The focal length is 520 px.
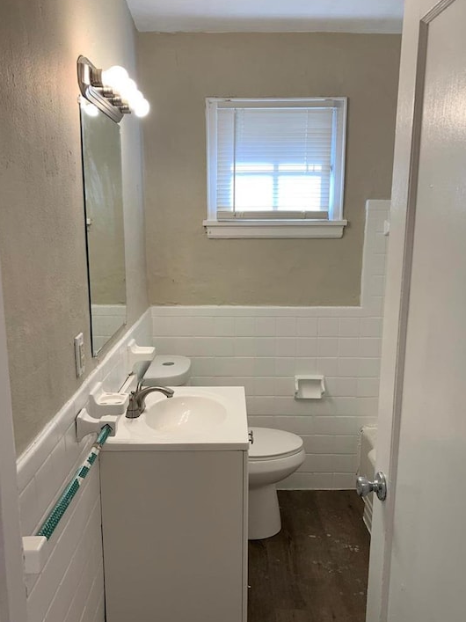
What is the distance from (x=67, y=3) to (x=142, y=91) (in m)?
1.33

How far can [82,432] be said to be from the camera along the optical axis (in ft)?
4.75

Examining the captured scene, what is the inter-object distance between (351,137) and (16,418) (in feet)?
7.69

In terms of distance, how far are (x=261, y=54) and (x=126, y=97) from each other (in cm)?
115

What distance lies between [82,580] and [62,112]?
1.30 metres

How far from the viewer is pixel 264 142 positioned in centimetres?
285

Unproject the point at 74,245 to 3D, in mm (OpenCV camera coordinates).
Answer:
(-452, -184, 1496)

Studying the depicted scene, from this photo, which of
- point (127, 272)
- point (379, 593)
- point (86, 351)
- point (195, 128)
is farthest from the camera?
point (195, 128)

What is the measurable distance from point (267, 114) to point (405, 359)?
6.95ft

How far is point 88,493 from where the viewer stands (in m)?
1.55

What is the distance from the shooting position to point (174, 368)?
2.61 metres

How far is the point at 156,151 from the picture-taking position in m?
2.83

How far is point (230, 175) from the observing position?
288 centimetres

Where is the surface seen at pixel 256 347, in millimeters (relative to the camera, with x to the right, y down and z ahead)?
(133, 212, 2955)

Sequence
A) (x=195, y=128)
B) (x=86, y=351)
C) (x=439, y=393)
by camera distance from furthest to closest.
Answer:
(x=195, y=128) → (x=86, y=351) → (x=439, y=393)

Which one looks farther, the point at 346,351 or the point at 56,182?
the point at 346,351

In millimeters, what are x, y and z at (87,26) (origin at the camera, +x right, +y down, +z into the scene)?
(-464, -904, 1704)

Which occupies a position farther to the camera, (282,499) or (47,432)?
(282,499)

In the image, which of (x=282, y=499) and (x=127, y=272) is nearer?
(x=127, y=272)

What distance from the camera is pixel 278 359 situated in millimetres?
2953

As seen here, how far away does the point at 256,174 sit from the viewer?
2.87 metres

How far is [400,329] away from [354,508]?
81.9 inches

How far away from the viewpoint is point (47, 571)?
46.5 inches
